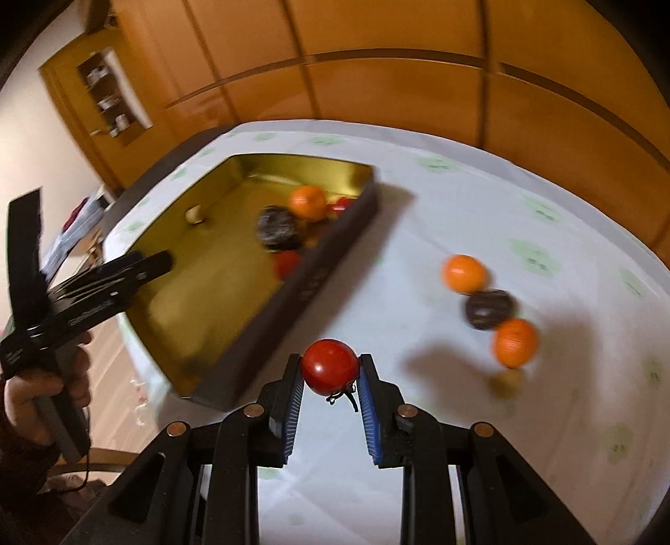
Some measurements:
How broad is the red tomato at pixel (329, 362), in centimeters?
2.5
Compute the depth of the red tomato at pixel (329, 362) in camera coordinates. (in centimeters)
10.8
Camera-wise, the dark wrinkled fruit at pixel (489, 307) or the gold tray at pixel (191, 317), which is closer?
dark wrinkled fruit
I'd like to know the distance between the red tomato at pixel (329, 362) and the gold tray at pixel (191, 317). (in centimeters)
21.5
